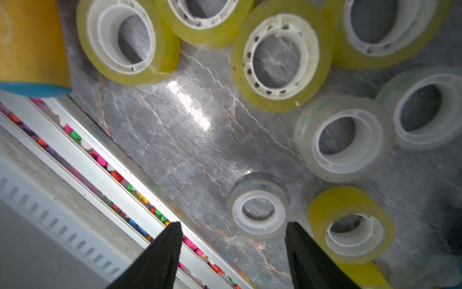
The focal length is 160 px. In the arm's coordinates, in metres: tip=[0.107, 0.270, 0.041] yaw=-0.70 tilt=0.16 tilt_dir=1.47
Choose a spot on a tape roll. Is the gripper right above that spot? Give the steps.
Tape roll: at (291, 19)
Where the gripper would land: (236, 199)
Error right in the image ≈ 0.025 m
Error up in the image ≈ 0.104 m
Image right, in the arm's axes = (cos(yaw), sin(yaw)) = (cos(-0.70), sin(-0.70)) = (0.765, -0.644)
Image up, in the arm's axes = (-sin(yaw), cos(yaw)) = (0.644, 0.765)
Move = error right × image right + error up × image up = 0.025 × (0.765, -0.644) + 0.104 × (0.644, 0.765) = (0.086, 0.063) m
Goal = tip + move = (0.107, 0.270) + (0.086, 0.063) = (0.193, 0.333) m
Length of the move = √(0.086² + 0.063²) = 0.107 m
Lined up (within 0.02 m)? 0.107 ≥ 0.02, so no
